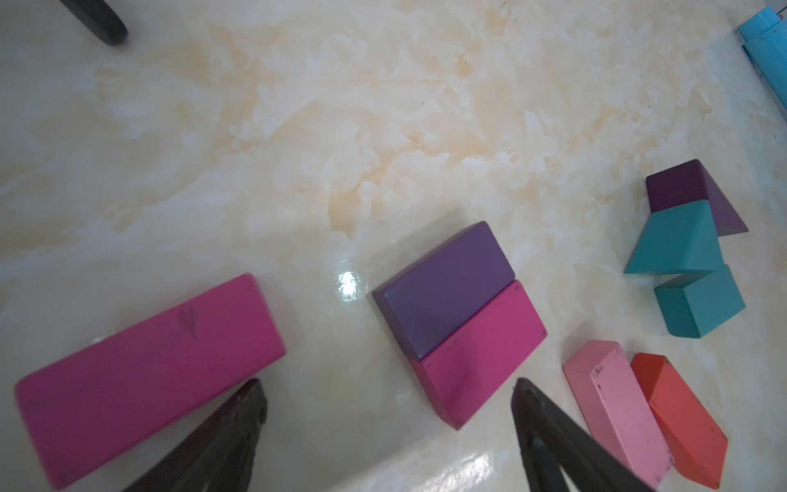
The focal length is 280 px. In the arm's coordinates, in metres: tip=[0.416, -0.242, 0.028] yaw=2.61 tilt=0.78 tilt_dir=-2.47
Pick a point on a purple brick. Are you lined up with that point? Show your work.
Purple brick: at (443, 289)
Spot straight below the gripper: (375, 384)
Error right in the image ~ 0.024 m
Error up in the image ~ 0.035 m
Image right, in the arm's axes = (cos(yaw), sin(yaw)) = (cos(2.61), sin(2.61)) = (-0.862, 0.507)
Image up, in the arm's axes = (-sin(yaw), cos(yaw)) = (-0.507, -0.862)
Move = error right * image right + error up * image up = 0.024 * (-0.862, 0.507) + 0.035 * (-0.507, -0.862) = (-0.038, -0.018) m
Target = tip + move = (0.416, -0.242) + (-0.038, -0.018) = (0.378, -0.260) m
Length of the move = sqrt((-0.038)**2 + (-0.018)**2) = 0.042 m
Lined up (within 0.02 m)? 0.042 >= 0.02, so no
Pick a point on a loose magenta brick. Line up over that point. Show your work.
Loose magenta brick: at (144, 374)
Spot straight below the gripper: (375, 384)
Error right in the image ~ -0.072 m
Error up in the image ~ 0.010 m
Image right, in the arm's axes = (cos(yaw), sin(yaw)) = (cos(2.61), sin(2.61)) = (-0.862, 0.507)
Image up, in the arm's axes = (-sin(yaw), cos(yaw)) = (-0.507, -0.862)
Move = error right * image right + error up * image up = -0.072 * (-0.862, 0.507) + 0.010 * (-0.507, -0.862) = (0.057, -0.045) m
Target = tip + move = (0.416, -0.242) + (0.057, -0.045) = (0.473, -0.287) m
Length of the move = sqrt(0.057**2 + (-0.045)**2) = 0.073 m
Lined up before the move (within 0.02 m)? 0.073 >= 0.02, so no
